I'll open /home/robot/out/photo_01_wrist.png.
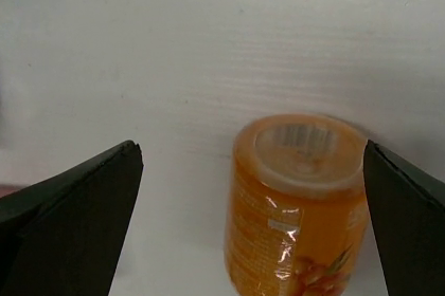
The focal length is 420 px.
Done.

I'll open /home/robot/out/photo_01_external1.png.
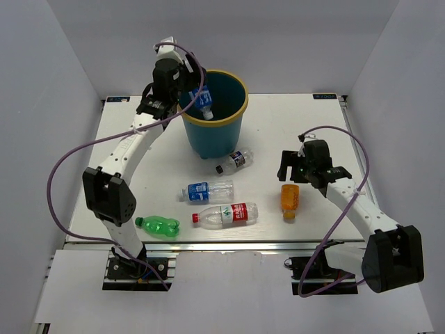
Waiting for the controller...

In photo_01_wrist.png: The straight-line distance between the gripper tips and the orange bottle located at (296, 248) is 2 inches.
